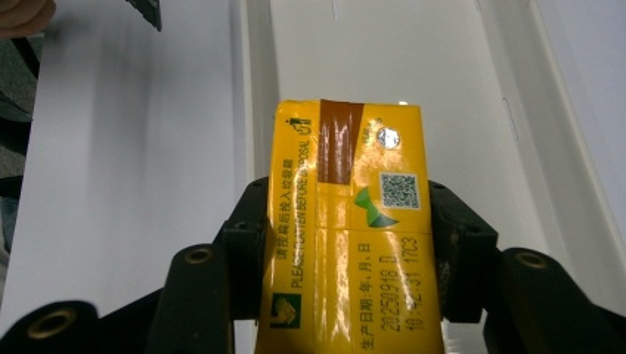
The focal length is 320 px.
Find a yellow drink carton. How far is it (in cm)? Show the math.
Position in the image: (347, 221)
Endpoints: (269, 227), (430, 227)
Span in the image = 430 - 269 = 161 px
Physical span ≈ 3.9 cm
Distance = focal length · physical span / span in the image = 320 · 3.9 / 161 = 7.8 cm
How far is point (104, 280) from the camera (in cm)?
20.7
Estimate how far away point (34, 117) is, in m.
0.240
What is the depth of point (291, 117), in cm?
8.7
